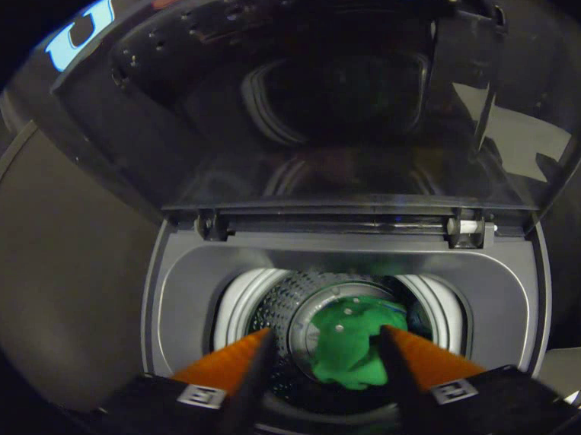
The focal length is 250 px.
Query: Pixel (287, 226) is less than 10 in from camera, true? True or false?
Result: true
Query: Figure out whether pixel (138, 265) or pixel (126, 315) is nearer the camera.
Result: pixel (126, 315)
Query: What's the camera depth reading for pixel (157, 283), in inches?
Result: ~10.2 in
Query: For my depth test, please say which of pixel (145, 350) and pixel (412, 247) is the farther object.
Result: pixel (145, 350)
